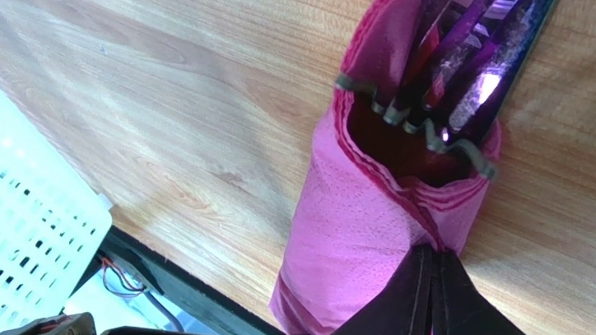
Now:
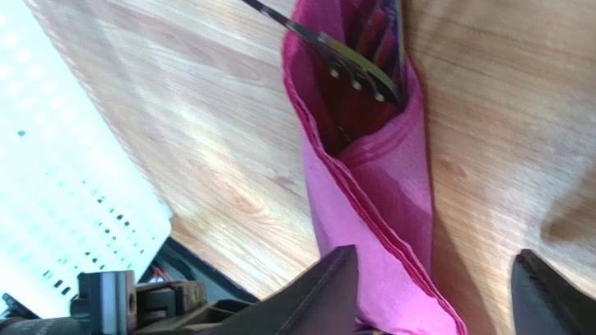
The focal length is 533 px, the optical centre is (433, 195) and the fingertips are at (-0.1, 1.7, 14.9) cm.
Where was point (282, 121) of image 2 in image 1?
[222, 112]
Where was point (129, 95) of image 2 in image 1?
[39, 77]
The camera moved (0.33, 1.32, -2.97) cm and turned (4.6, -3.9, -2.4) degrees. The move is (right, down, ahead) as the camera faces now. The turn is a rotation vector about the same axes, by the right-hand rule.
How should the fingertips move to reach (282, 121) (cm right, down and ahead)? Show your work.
Same point in image 1: (222, 112)
Lens distortion: small
Without the rotation = (222, 112) rotated by (-4.6, 3.9, 2.4) degrees = (267, 149)
Disparity in y = 149 − 121 = 28 px
Pixels from centre = 149 − 195 = -46 px
Depth = (focal length × move down − pixels from centre × move ahead) / disparity = (533 × 1.32 − (-46) × (-2.97)) / 28 = (703.56 − 136.62) / 28 = 566.94 / 28 = 20.2 cm
Right of the camera = (x − centre x) × depth / focal length = (282 − 433) × 20.2 / 533 = -5.7 cm
Down from the camera = (y − centre y) × depth / focal length = (121 − 195) × 20.2 / 533 = -2.8 cm
From the fingertips = (right, down, depth) − fingertips = (-5.7, -2.8, 20.2) − (-0.1, 1.7, 14.9) = (-5.6, -4.5, 5.3) cm
Would the fingertips close on that exact spot? no
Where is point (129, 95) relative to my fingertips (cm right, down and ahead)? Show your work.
Same point in image 1: (39, 77)
Lens distortion: small
Without the rotation = (39, 77) rotated by (-4.6, 3.9, 2.4) degrees = (102, 111)
Disparity in x = 102 − 129 = -27 px
Pixels from centre = 102 − 433 = -331 px
Depth = (focal length × move right − pixels from centre × move ahead) / disparity = (533 × 0.33 − (-331) × (-2.97)) / (-27) = (175.89 − 983.07) / (-27) = -807.18 / (-27) = 29.9 cm
Right of the camera ≈ -17.3 cm
Down from the camera ≈ -5.7 cm
From the fingertips = (right, down, depth) − fingertips = (-17.3, -5.7, 29.9) − (-0.1, 1.7, 14.9) = (-17.2, -7.4, 15.0) cm
Would the fingertips close on that exact spot? no
